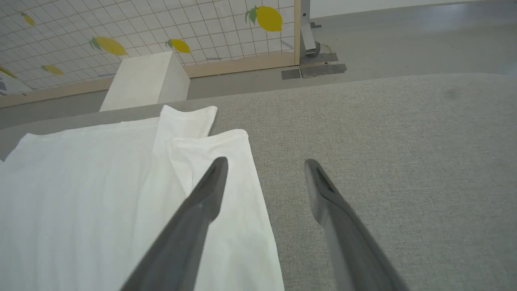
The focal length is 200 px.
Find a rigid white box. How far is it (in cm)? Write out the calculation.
Position in the image: (145, 79)
Endpoints: (111, 84), (186, 74)
Apparent size = sqrt((186 - 111)**2 + (84 - 74)**2) = 76 px
Actual size ~ 27.2 cm
Depth = focal length * actual size / apparent size = 200 * 27.2 / 76 = 71.6 cm
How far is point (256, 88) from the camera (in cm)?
77.5
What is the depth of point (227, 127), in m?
0.28
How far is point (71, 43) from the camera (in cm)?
69.6
